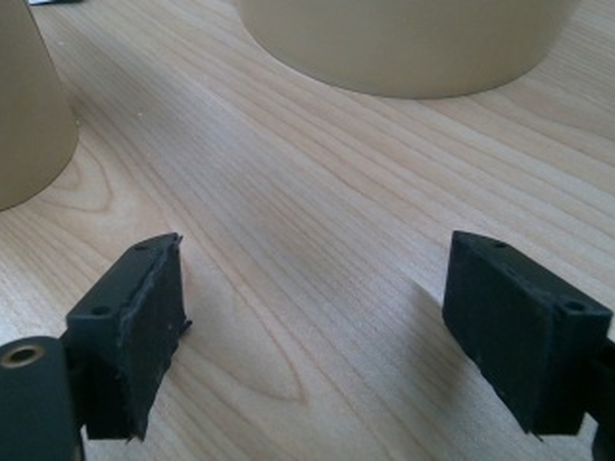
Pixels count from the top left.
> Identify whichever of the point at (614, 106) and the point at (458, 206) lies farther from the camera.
the point at (614, 106)
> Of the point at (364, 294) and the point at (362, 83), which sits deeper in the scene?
the point at (362, 83)
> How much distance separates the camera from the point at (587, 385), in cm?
6.7 centimetres
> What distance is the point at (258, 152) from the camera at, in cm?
13.2 centimetres
